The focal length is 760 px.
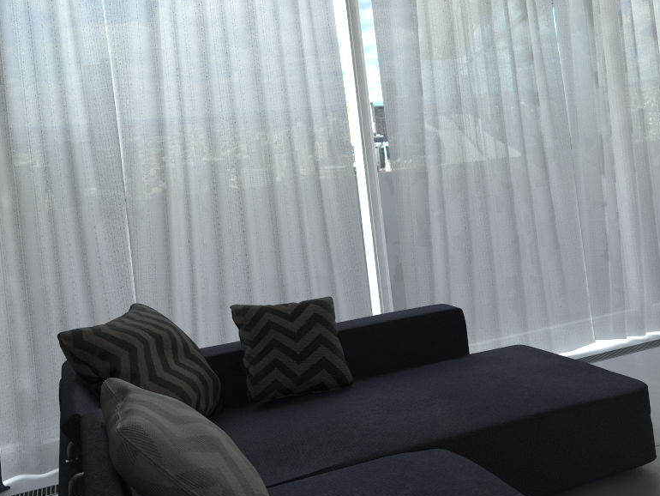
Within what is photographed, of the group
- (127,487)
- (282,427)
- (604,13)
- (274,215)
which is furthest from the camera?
(604,13)

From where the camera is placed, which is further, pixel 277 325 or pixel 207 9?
pixel 207 9

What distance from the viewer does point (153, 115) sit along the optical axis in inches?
135

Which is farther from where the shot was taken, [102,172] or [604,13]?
[604,13]

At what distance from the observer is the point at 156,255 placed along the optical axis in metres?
3.53

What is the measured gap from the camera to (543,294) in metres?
4.12

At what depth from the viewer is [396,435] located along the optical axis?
7.81 ft

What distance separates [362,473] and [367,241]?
192 centimetres

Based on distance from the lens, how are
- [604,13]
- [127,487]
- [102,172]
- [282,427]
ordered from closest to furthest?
[127,487]
[282,427]
[102,172]
[604,13]

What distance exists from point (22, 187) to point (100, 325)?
3.62ft

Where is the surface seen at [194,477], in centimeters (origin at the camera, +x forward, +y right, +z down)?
(154, -26, 44)

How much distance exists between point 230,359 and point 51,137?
1290mm

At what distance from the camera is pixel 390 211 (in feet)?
13.3

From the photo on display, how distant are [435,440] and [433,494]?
412 mm

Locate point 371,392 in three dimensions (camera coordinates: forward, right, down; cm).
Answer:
(280, 15, 51)

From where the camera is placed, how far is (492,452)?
2406 millimetres

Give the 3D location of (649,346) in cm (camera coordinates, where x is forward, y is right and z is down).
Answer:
(417, 175, 54)

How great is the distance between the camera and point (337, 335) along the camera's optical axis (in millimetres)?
3047

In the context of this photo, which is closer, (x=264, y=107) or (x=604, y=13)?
(x=264, y=107)

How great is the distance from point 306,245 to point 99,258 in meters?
0.95

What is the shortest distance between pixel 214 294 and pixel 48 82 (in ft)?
3.95

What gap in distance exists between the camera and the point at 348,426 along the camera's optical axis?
2458 millimetres

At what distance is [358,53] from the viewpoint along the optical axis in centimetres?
385
